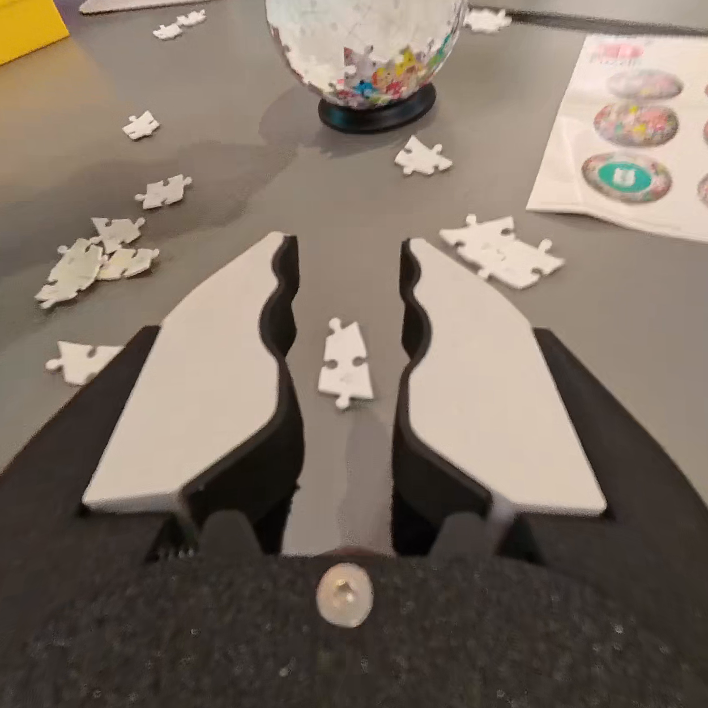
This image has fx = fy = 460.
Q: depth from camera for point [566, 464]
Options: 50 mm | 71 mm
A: 71 mm
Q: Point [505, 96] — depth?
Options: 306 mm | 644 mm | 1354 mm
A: 306 mm
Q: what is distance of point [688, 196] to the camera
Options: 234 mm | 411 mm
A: 234 mm
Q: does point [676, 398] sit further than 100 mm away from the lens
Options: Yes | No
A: Yes
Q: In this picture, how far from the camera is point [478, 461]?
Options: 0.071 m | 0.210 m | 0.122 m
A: 0.071 m
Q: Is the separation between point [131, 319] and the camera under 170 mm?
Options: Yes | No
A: No
